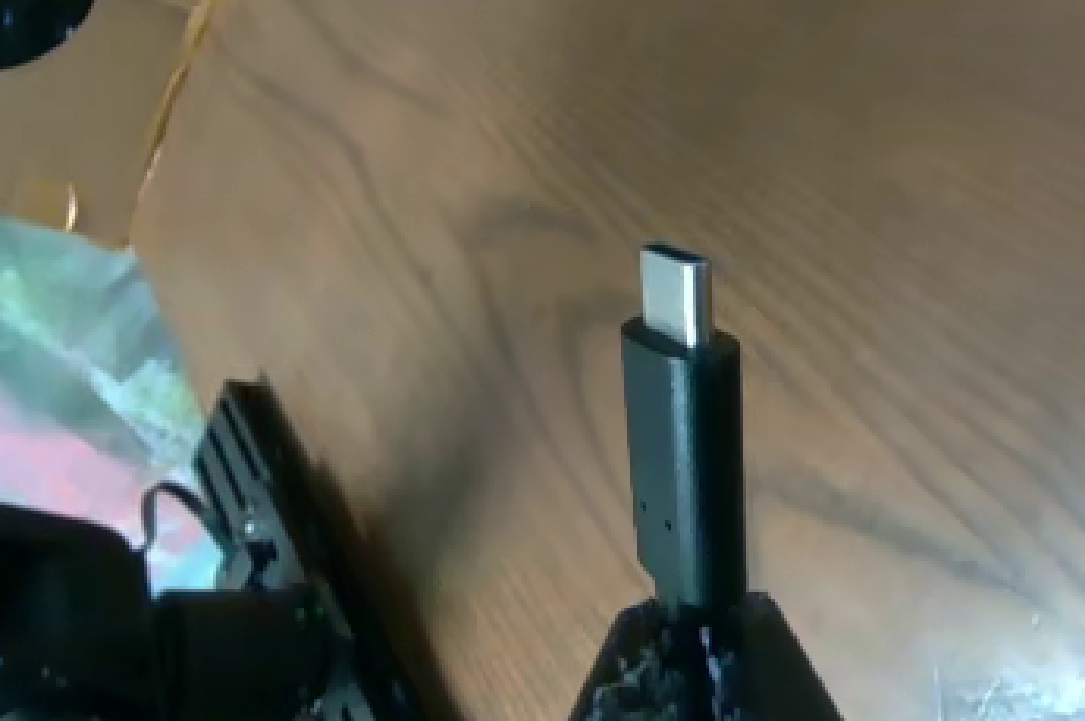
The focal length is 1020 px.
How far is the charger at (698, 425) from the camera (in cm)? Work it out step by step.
Real size: about 1.1 cm
Opposite edges: (627, 430), (743, 422)
Apparent size = sqrt((743 - 627)^2 + (430 - 422)^2) = 116 px
Distance from the camera = focal length * real size / apparent size = 1020 * 1.1 / 116 = 9.7 cm
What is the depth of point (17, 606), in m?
0.35
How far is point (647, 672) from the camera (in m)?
0.08
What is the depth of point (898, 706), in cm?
26.7
